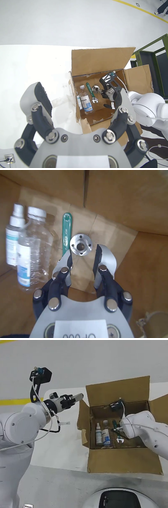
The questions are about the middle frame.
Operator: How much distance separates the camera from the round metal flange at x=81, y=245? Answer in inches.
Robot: 7.2 inches, roughly.
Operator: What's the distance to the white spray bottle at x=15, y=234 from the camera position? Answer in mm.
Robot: Roughly 151 millimeters.
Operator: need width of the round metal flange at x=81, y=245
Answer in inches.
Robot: 2.1 inches or so.
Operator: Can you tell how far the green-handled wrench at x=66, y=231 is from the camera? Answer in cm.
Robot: 17.5 centimeters.
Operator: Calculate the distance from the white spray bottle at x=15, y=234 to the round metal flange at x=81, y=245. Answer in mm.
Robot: Around 138 millimeters.
